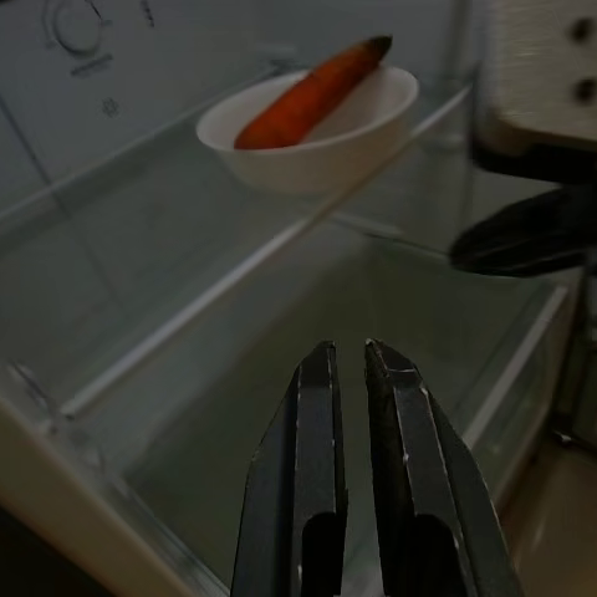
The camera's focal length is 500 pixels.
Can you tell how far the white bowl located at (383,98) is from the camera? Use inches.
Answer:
Approximately 14.2 in
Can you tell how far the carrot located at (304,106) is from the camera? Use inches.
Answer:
Approximately 13.1 in
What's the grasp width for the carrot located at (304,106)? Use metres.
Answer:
Approximately 0.028 m
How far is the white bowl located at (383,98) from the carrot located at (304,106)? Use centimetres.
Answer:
Approximately 6.5 cm
